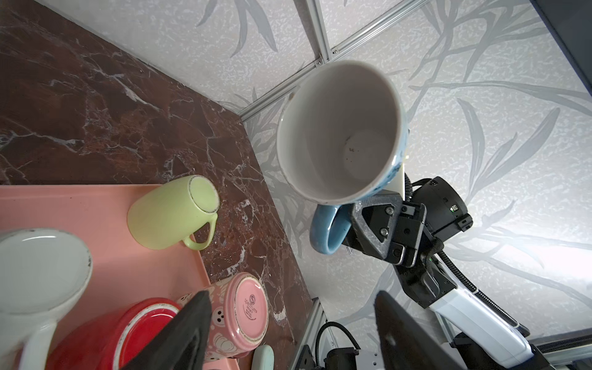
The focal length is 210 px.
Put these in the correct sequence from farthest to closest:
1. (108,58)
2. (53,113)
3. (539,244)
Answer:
(539,244) > (108,58) > (53,113)

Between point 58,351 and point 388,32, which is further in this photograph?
point 388,32

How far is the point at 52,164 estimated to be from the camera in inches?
9.63

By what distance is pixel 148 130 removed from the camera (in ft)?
1.281

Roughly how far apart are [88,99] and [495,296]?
1.055 meters

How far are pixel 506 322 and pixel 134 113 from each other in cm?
70.0

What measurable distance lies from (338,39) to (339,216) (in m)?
0.739

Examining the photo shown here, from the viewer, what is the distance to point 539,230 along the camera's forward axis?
58.9 centimetres

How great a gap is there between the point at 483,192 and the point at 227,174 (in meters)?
0.763

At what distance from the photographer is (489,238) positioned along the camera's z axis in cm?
62.5

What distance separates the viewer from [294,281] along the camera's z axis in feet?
2.194

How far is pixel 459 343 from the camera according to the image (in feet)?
1.217

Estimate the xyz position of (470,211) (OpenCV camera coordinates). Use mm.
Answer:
(543, 78, 639)

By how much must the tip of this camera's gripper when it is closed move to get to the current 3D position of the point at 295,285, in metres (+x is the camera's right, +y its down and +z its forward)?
(0.004, 0.251, 0.570)

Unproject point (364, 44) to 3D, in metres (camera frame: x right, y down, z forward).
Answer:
(0.247, -0.464, 0.736)

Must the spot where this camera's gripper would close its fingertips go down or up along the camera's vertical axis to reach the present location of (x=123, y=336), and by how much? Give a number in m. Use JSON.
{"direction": "down", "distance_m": 0.066}

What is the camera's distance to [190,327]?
0.247 feet

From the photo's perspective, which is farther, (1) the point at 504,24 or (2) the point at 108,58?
(1) the point at 504,24

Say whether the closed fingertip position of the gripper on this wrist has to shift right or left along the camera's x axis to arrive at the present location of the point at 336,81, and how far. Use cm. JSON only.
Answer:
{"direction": "right", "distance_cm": 2.9}

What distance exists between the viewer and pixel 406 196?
28.3 cm

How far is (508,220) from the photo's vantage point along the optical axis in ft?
2.003

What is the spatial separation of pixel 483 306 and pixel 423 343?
36.3cm

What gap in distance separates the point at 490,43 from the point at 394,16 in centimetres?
29.3

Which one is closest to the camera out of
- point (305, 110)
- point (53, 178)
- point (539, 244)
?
point (305, 110)

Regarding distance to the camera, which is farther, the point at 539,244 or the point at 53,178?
the point at 539,244

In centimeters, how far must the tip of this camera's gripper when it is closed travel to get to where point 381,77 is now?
11.6

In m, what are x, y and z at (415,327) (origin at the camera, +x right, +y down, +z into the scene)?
(0.041, 0.045, 0.070)
